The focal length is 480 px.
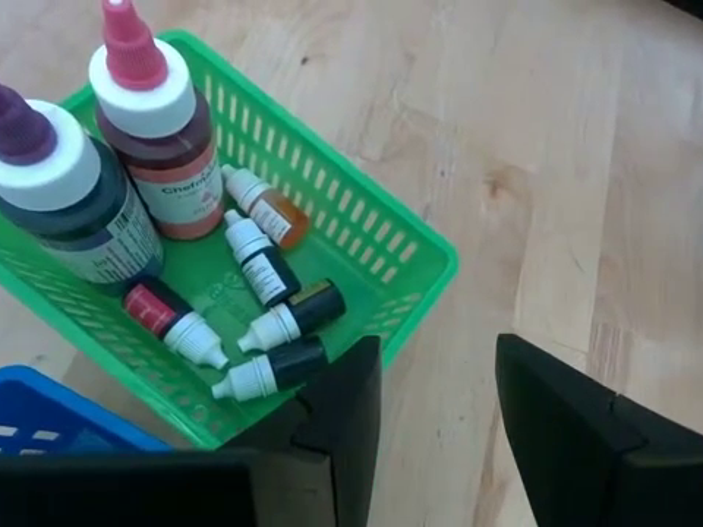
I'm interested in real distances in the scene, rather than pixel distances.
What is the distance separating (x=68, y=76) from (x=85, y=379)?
14.8 cm

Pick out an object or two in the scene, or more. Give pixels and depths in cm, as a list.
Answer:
- purple-capped bottle (46, 174): 12.8 cm
- pink-capped bottle (154, 125): 14.5 cm
- green basket (358, 220): 20.5 cm

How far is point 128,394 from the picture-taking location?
20.4cm

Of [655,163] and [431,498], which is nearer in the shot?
[431,498]

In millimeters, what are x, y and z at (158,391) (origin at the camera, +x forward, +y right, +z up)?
(156, -61, -41)

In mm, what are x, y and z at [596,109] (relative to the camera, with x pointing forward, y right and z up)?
(302, 163, 103)

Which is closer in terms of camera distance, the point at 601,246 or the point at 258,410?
the point at 258,410

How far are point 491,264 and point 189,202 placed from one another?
154 mm

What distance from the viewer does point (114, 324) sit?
0.20 m

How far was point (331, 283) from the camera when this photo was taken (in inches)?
8.42

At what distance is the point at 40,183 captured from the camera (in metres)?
0.13

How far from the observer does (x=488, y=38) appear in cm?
30.3

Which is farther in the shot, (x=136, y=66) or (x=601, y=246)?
(x=601, y=246)

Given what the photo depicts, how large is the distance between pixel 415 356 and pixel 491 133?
144 millimetres

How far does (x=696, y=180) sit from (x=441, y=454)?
0.25 metres

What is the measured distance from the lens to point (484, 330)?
0.24 meters

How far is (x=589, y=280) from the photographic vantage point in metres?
0.26

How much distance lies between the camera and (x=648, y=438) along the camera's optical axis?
5.7cm
